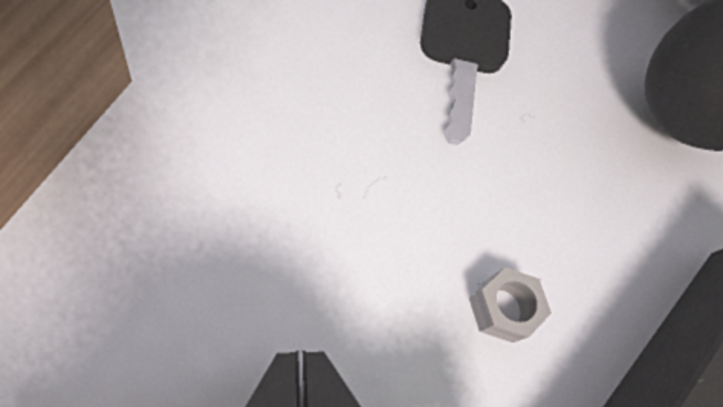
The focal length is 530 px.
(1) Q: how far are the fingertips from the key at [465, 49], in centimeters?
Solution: 11.1 centimeters
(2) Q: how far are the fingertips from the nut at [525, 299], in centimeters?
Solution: 6.3 centimeters
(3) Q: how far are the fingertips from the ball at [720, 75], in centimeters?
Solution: 12.9 centimeters
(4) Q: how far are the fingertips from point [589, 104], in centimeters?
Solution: 12.5 centimeters
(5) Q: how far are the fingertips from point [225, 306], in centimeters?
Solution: 2.6 centimeters
